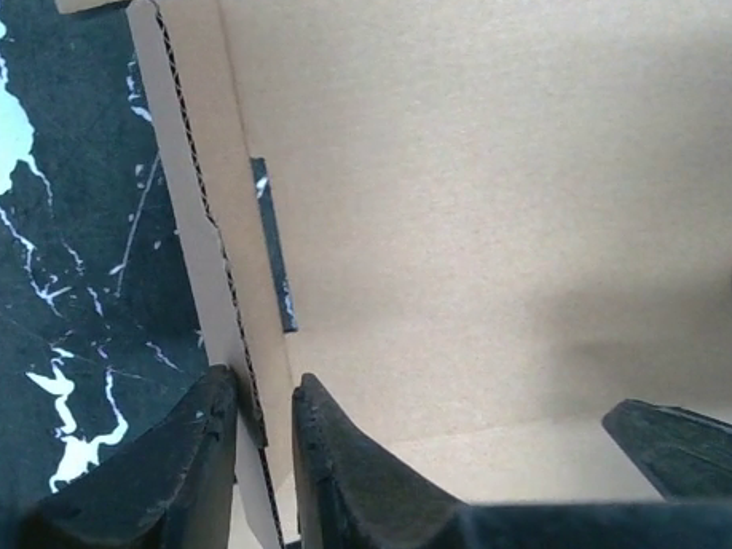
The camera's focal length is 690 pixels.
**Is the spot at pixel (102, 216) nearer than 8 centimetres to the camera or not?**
no

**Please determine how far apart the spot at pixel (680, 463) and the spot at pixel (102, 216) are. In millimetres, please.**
about 148 millimetres

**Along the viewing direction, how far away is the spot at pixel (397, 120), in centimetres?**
about 17.8 centimetres

